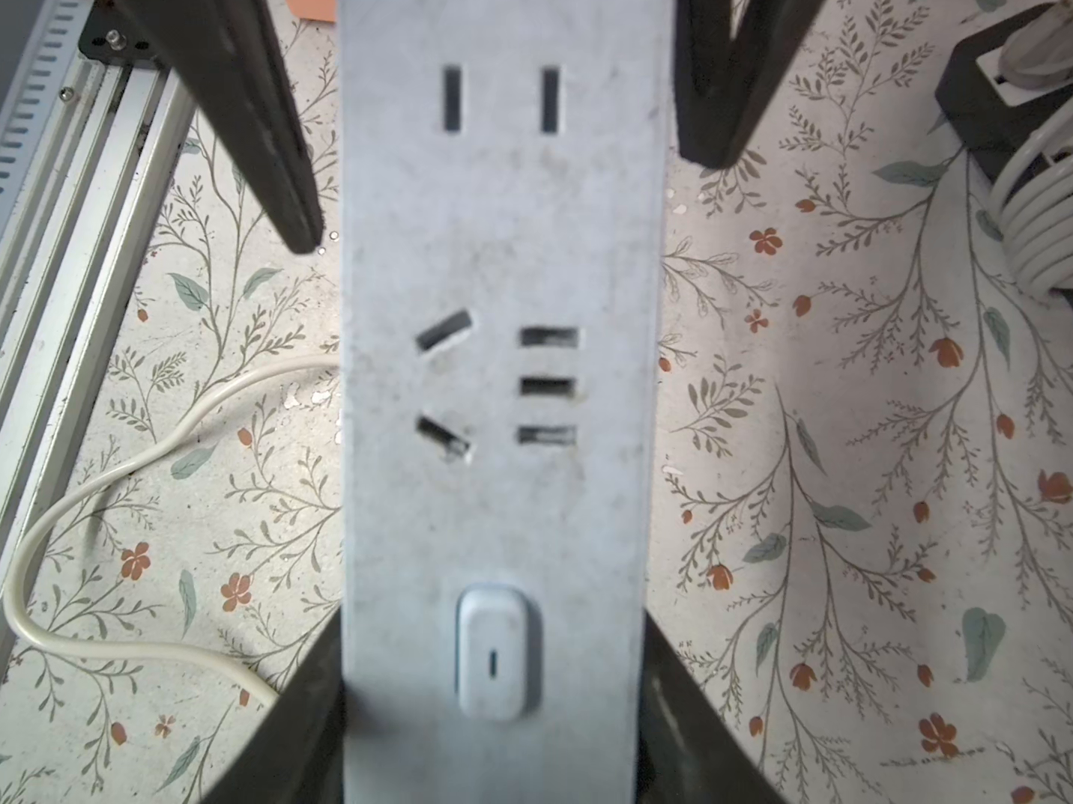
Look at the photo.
If the robot picked up the black power strip at x=982, y=122, it would carry it to the rounded-rectangle switch at x=492, y=611 by moving it to the left in the frame.
toward the black power strip at x=982, y=122, the camera-relative depth direction for the rounded-rectangle switch at x=492, y=611: farther
The way the black power strip at x=982, y=122 must go, vertically in the frame, to land at the rounded-rectangle switch at x=492, y=611 is down.
